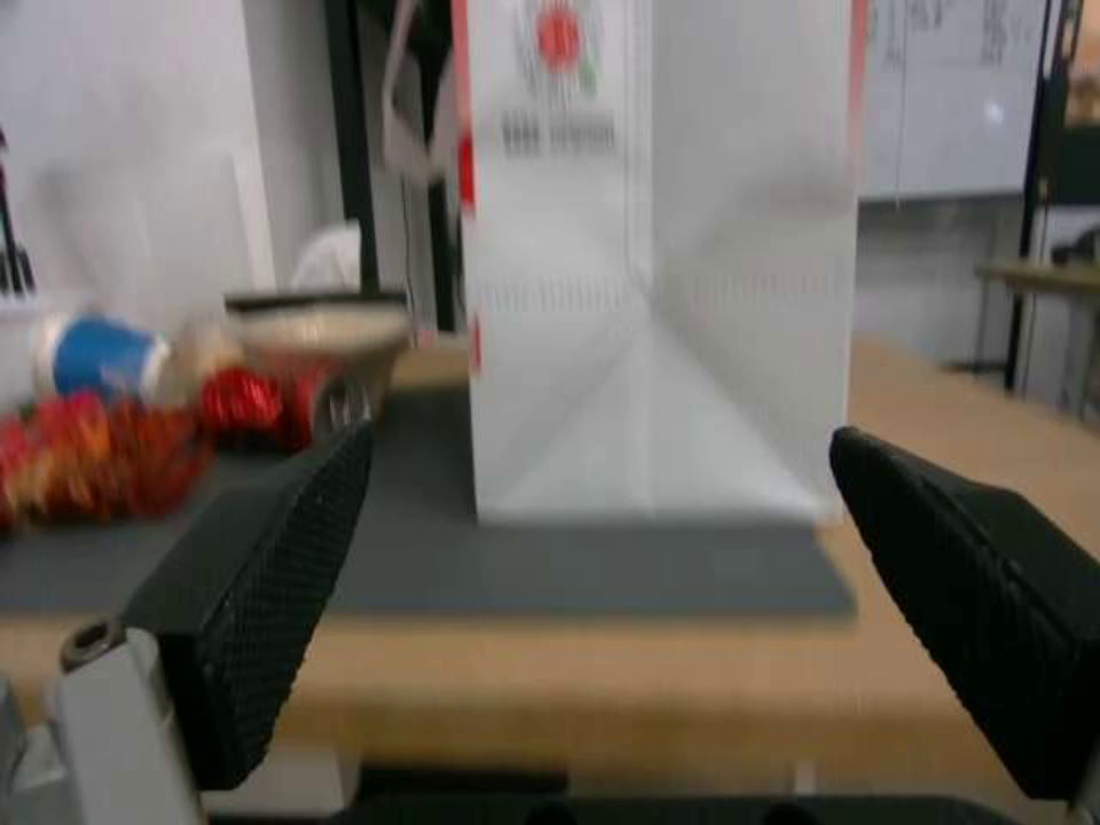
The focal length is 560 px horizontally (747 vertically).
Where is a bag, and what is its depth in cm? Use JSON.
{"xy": [659, 173], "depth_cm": 26.5}
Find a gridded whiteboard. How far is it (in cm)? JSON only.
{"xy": [949, 81], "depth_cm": 227.4}
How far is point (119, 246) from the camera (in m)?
0.866
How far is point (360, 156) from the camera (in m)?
0.953
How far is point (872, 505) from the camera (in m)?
0.105
